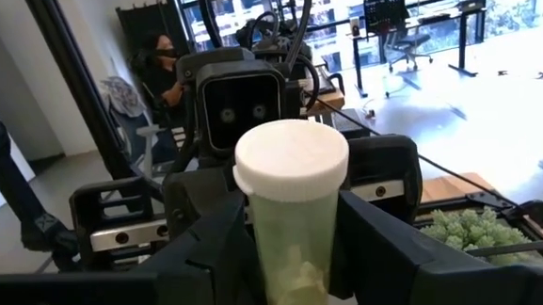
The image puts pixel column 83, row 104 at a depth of 0.5 meters.
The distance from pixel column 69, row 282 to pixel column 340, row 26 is 4.8 meters.
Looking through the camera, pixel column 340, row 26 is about 4.3 meters away.
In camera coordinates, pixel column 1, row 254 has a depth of 2.5 meters.
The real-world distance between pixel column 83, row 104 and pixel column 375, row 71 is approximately 4.8 meters.
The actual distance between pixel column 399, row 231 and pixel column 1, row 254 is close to 3.5 meters.
